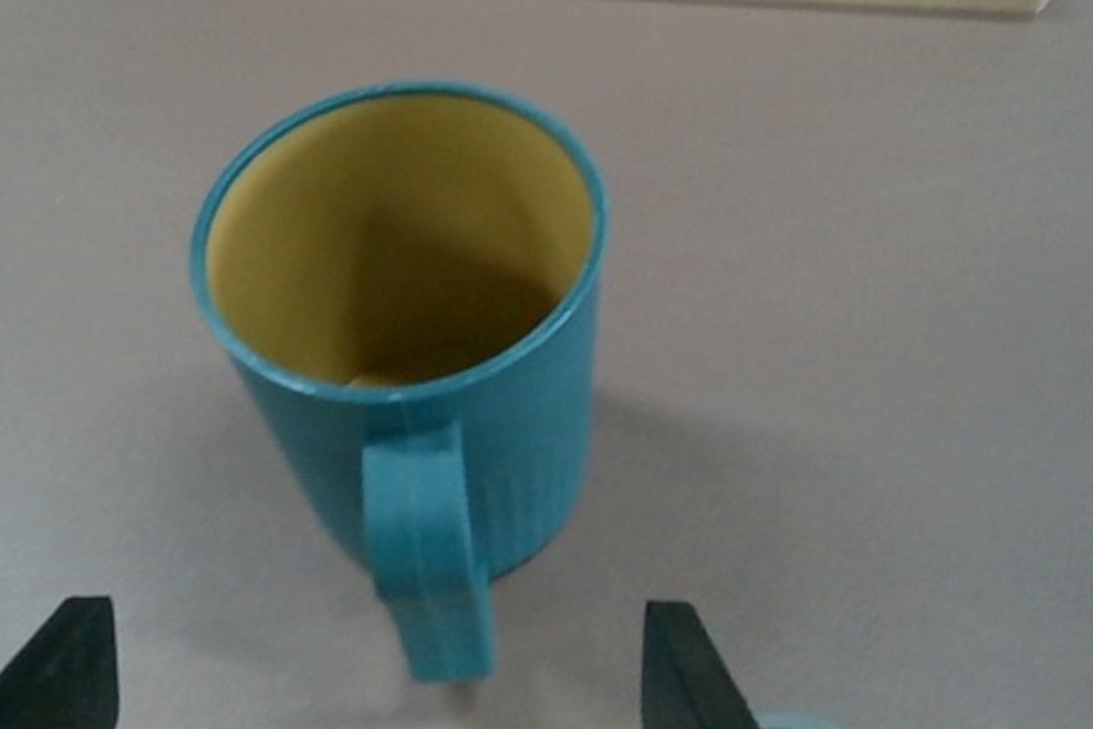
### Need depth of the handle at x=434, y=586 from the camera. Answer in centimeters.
16.7cm

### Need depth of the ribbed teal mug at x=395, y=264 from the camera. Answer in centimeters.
25.3cm

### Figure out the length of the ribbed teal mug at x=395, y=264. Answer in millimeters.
116mm

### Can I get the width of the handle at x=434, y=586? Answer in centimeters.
1.7cm

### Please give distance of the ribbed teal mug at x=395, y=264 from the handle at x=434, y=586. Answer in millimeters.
105mm

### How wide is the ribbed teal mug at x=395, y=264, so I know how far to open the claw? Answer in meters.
0.072m

